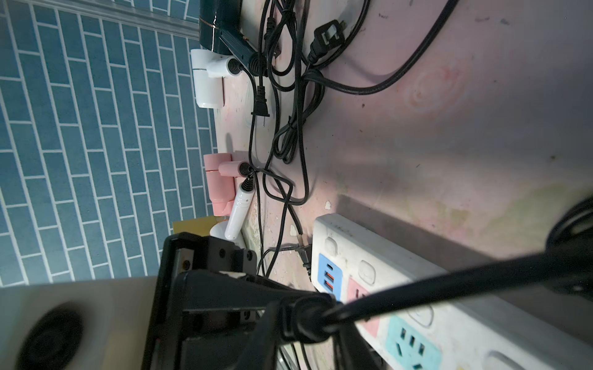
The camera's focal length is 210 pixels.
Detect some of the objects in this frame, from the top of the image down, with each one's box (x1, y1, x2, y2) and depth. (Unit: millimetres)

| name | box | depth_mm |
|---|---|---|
| black power cord | [242, 0, 458, 277] | 203 |
| dark green hair dryer | [200, 0, 265, 76] | 364 |
| black power plug | [263, 16, 281, 57] | 281 |
| black power plug | [307, 19, 346, 64] | 183 |
| white hair dryer | [190, 49, 242, 109] | 467 |
| black power plug | [252, 86, 270, 117] | 315 |
| pink hair dryer | [204, 153, 249, 216] | 503 |
| white power strip | [311, 214, 593, 370] | 175 |
| black power plug | [296, 235, 312, 279] | 272 |

